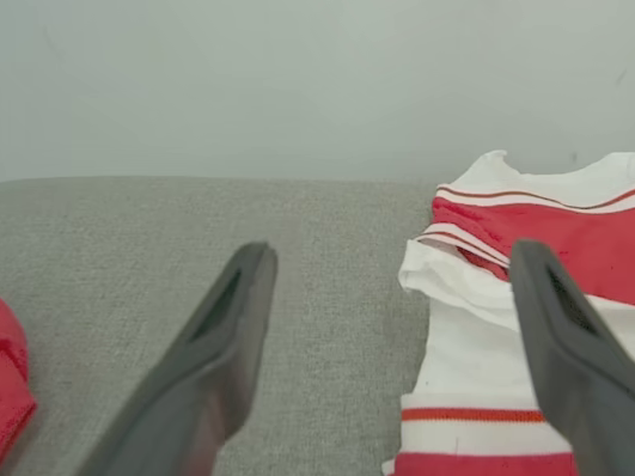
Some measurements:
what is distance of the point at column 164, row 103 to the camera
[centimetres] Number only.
63.4
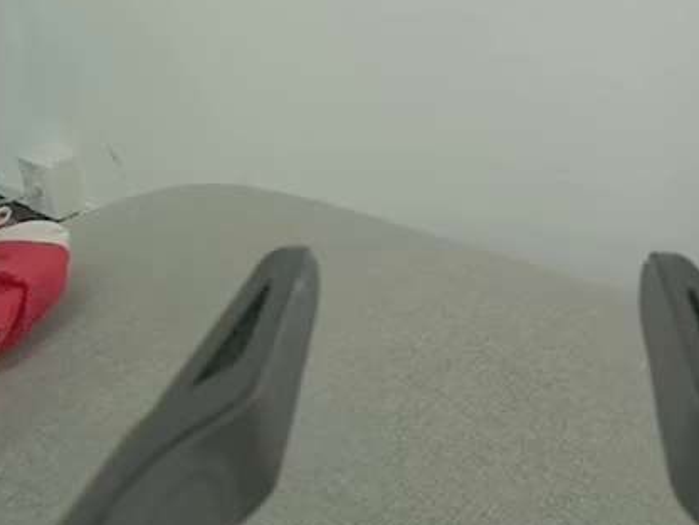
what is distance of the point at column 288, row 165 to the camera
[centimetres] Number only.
96.2
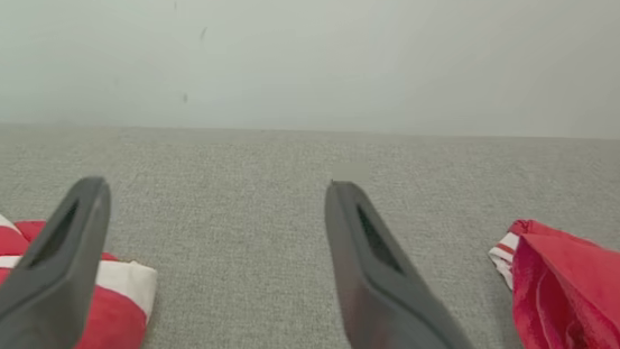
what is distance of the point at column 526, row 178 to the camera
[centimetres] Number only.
42.5
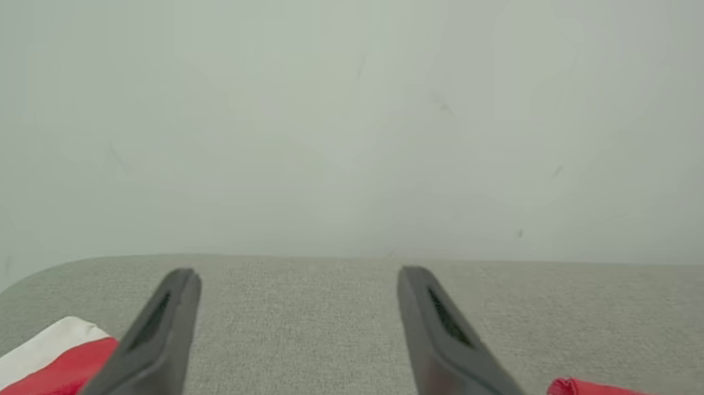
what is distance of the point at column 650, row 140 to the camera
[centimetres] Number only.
68.1
